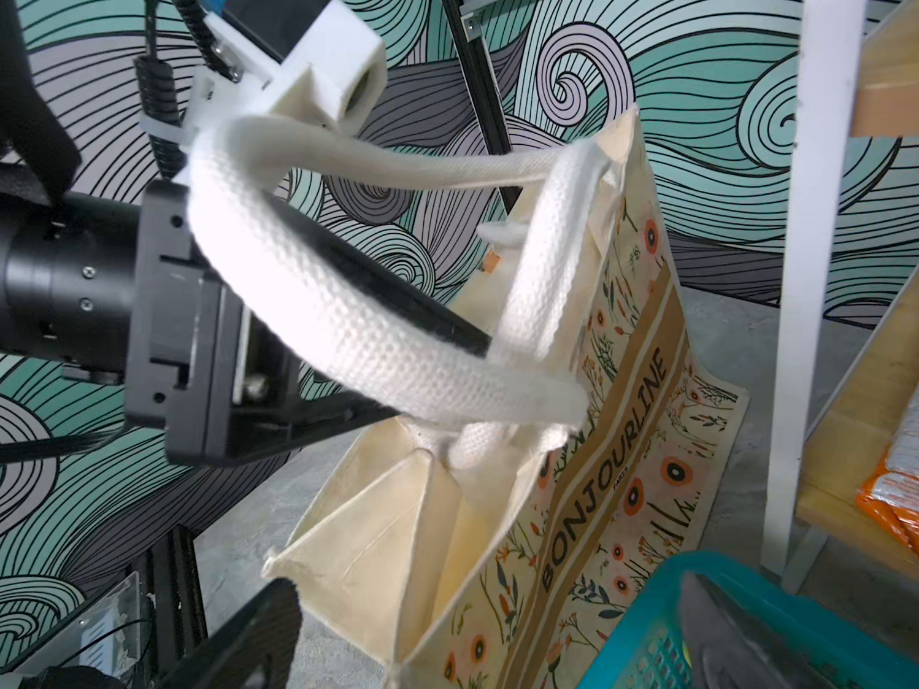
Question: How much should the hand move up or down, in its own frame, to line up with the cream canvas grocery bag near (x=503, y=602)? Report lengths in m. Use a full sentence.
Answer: The up/down offset of the cream canvas grocery bag near (x=503, y=602) from the tool axis, in the gripper's own frame, is 0.098 meters down.

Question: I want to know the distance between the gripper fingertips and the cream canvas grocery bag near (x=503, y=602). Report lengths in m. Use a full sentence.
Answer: The cream canvas grocery bag near (x=503, y=602) lies roughly 0.119 meters from the fingertips.

